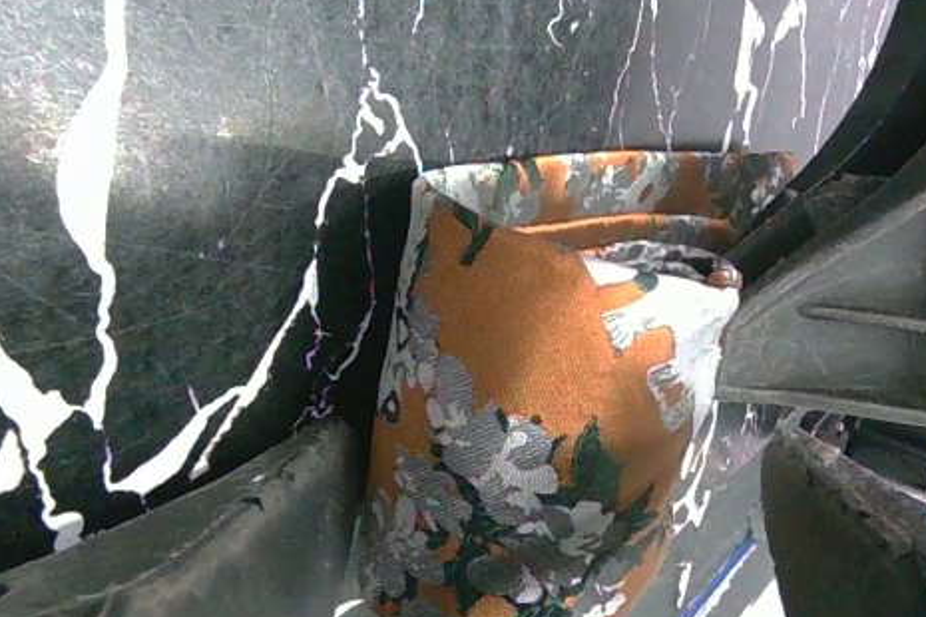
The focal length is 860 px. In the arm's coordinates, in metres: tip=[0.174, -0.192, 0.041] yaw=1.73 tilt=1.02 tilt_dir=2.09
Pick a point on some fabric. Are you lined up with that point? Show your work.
Fabric: pixel (568, 283)
Where the gripper would land if lowered straight down: (554, 435)
Offset right in the image ~ -0.011 m
Offset up in the image ~ 0.038 m
Image right, in the arm's axes = (cos(yaw), sin(yaw)) = (cos(1.73), sin(1.73)) = (-0.159, 0.987)
Image up, in the arm's axes = (-sin(yaw), cos(yaw)) = (-0.987, -0.159)
Move = offset right * image right + offset up * image up = -0.011 * (-0.159, 0.987) + 0.038 * (-0.987, -0.159) = (-0.036, -0.017) m
New position = tip + move = (0.174, -0.192) + (-0.036, -0.017) = (0.138, -0.209) m
Distance to move = sqrt((-0.036)**2 + (-0.017)**2) = 0.040 m
Lined up (within 0.02 m)? 0.040 >= 0.02, so no
